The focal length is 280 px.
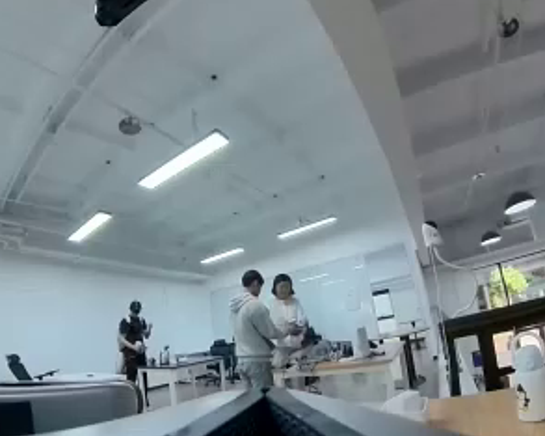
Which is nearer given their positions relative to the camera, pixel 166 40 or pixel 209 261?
pixel 166 40

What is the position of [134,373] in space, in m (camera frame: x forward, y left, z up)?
(3.724, 2.179, -2.393)

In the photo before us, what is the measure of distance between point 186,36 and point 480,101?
4055 mm

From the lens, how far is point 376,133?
1.703 meters

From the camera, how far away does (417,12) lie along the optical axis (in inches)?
96.13

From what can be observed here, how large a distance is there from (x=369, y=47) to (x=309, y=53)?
200.3 centimetres

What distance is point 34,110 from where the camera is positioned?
2.432m

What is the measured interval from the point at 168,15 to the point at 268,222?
194.17 inches

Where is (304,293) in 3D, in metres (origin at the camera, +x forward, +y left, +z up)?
(5.851, -0.685, -1.604)

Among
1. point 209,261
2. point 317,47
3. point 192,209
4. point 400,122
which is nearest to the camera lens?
point 400,122

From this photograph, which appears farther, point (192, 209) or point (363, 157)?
point (192, 209)

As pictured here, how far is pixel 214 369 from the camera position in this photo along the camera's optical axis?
17.730 ft

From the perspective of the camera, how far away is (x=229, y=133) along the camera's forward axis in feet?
12.572

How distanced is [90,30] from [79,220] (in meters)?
4.072

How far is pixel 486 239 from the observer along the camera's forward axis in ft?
18.740

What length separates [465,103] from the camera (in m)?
3.663

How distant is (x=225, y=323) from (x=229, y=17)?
225.72 inches

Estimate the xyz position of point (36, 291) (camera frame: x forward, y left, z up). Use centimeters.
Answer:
(428.9, 451.9, -127.1)

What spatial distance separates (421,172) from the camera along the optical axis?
5.117 metres

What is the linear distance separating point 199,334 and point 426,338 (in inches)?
195.43

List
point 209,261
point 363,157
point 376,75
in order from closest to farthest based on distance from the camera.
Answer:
point 376,75 → point 363,157 → point 209,261

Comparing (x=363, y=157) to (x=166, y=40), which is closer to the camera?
(x=166, y=40)

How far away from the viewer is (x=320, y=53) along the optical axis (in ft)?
9.367
